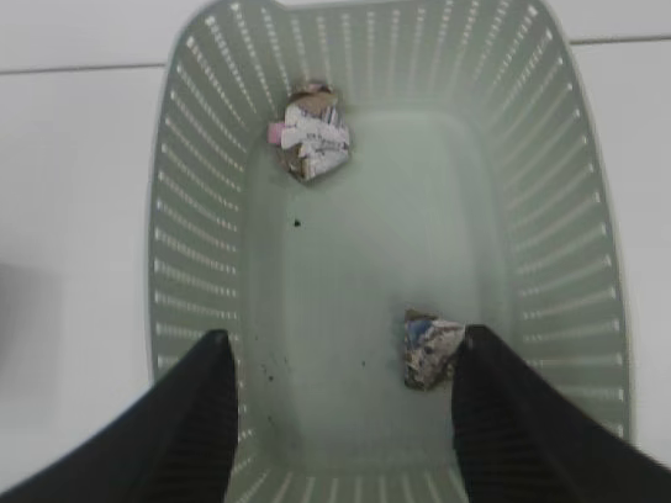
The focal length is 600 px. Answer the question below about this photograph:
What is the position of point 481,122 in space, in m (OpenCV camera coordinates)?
(0.073, -0.064, 0.297)

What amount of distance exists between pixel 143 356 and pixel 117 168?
0.098m

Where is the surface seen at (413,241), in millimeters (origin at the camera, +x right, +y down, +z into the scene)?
(38, -5, 295)

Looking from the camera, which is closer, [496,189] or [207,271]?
[207,271]

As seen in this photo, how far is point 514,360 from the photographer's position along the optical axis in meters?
0.101

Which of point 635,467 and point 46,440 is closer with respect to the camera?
point 635,467

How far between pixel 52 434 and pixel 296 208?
152 mm

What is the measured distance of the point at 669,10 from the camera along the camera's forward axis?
0.316m

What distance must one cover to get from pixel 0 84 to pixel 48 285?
0.384 feet

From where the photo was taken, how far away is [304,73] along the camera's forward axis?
282 millimetres

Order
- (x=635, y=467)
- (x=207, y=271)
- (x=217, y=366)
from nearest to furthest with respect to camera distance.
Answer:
(x=635, y=467)
(x=217, y=366)
(x=207, y=271)

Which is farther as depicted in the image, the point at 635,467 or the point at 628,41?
the point at 628,41

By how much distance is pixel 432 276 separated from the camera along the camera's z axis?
0.291 m

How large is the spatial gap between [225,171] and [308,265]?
6.0 cm

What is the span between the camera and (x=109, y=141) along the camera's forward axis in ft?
1.043

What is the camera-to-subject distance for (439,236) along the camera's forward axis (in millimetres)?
295

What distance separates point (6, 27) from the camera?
33.6cm

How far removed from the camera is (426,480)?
0.842 feet

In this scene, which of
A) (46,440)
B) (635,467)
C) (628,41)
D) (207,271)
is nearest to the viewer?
(635,467)

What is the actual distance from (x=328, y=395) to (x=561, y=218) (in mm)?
129

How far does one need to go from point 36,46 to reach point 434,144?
22.4cm

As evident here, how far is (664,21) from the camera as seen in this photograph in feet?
1.034

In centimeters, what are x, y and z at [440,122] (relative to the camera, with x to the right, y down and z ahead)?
(5.4, -6.6, 30.7)
